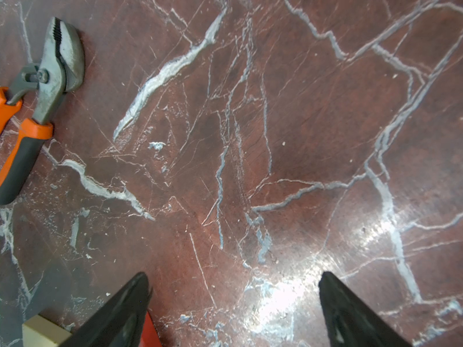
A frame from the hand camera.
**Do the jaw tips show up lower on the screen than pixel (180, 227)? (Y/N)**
Y.

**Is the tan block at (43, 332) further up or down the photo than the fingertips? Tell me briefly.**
In the photo, the tan block at (43, 332) appears further down.

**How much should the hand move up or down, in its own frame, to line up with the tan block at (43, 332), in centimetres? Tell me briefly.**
The gripper should go 15.9 centimetres down.

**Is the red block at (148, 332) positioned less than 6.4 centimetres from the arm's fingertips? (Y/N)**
N.

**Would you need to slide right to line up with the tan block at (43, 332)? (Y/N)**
N.

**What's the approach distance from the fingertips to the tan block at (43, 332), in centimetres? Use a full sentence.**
Along the tool axis, the tan block at (43, 332) sits beyond the tool tip by 5.4 centimetres.

